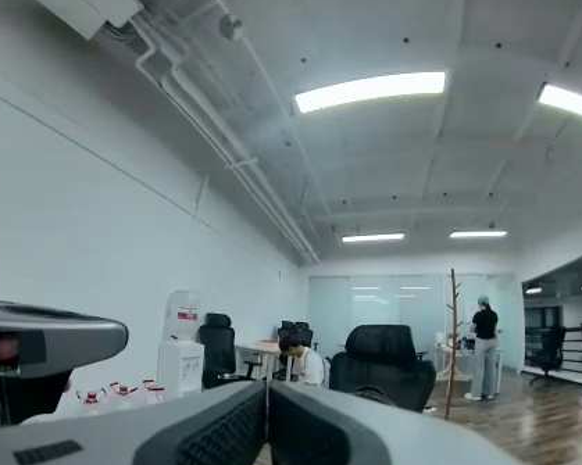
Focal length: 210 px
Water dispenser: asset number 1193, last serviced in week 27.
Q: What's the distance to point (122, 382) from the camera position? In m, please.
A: 0.98 m.
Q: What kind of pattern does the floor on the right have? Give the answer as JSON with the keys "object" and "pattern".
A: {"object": "floor", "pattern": "wood grain"}
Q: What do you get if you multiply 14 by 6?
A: It makes 84
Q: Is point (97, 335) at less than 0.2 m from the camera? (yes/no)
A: Yes.
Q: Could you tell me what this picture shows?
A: A wide-angle view of a bright office with white walls, black office chairs, a water dispenser, a coat stand and two people, with parts of a gripper in the foreground.
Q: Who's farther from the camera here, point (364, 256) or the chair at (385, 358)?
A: Point (364, 256).
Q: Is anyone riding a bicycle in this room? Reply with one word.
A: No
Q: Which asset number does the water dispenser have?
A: Asset number 1193
